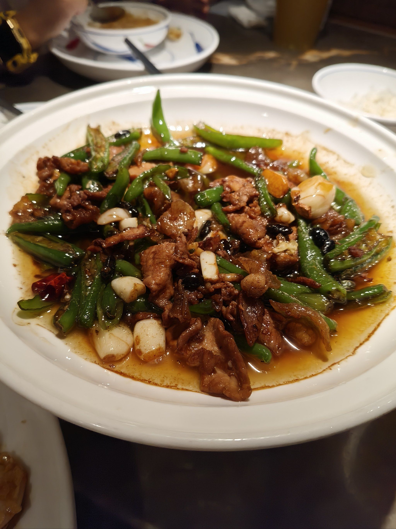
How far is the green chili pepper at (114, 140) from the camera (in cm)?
28.3
